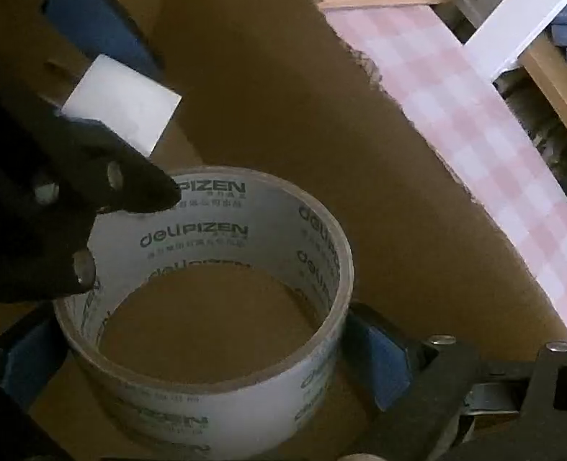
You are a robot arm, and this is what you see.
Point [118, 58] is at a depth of 14.9 centimetres.
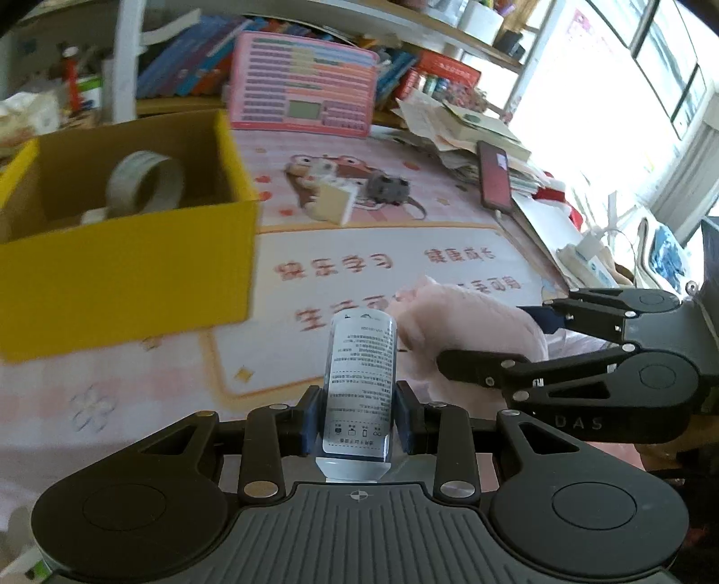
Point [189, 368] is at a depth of 23.3 centimetres.
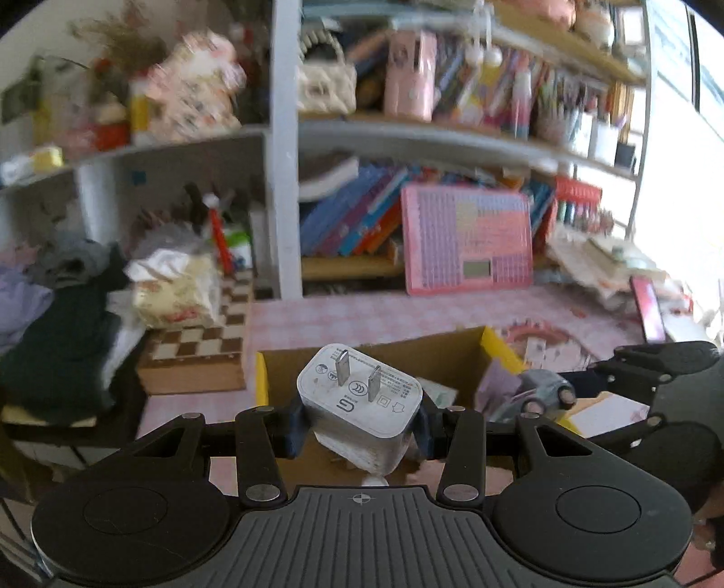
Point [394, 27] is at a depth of 43.8 centimetres.
